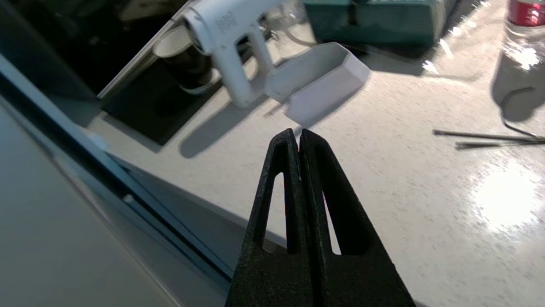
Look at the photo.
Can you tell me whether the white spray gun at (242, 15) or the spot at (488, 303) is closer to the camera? The spot at (488, 303).
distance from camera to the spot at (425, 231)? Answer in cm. Roughly 42cm.
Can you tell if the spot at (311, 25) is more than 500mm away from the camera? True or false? True.
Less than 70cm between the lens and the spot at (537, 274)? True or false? True.
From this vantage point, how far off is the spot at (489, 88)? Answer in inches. Roughly 20in.
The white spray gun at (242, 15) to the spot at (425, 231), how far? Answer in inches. Roughly 16in.
